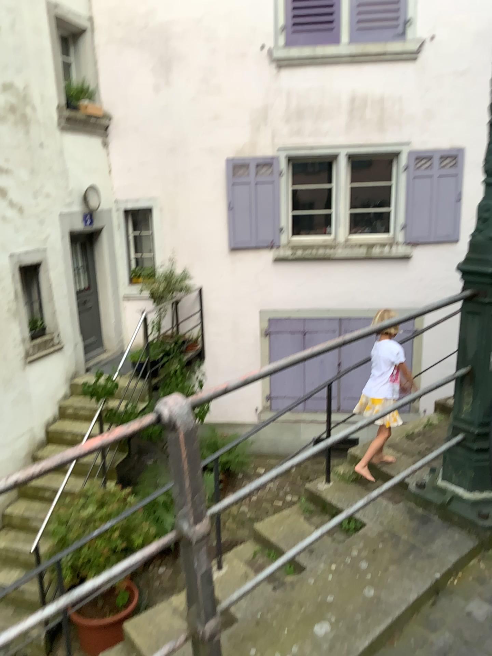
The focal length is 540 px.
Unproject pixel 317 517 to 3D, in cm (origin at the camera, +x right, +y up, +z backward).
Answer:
(53, -143, -405)

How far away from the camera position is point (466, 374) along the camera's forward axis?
2188 mm

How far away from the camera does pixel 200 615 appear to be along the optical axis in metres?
1.43

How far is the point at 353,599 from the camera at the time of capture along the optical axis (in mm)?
1914

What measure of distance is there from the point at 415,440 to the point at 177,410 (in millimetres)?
3762

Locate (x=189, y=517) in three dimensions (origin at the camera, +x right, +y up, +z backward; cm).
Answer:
(-14, -47, -134)

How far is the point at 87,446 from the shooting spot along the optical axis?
126 cm

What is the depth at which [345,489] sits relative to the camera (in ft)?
14.1

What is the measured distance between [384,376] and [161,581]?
2213 millimetres

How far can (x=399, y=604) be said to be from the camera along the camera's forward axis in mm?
1881

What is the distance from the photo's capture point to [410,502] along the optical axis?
2396 millimetres

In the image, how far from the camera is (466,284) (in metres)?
2.11

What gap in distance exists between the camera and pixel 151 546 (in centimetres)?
151

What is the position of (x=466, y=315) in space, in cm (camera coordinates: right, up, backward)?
(86, 4, -213)

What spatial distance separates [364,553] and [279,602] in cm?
40
